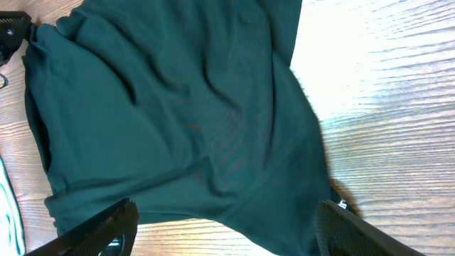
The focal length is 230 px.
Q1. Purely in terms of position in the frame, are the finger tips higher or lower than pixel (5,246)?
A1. higher

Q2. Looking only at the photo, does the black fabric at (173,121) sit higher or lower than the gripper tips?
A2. higher

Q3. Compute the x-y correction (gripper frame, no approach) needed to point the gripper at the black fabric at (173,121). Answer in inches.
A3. left 3.0, down 2.2

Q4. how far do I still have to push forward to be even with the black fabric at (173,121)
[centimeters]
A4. 22.8

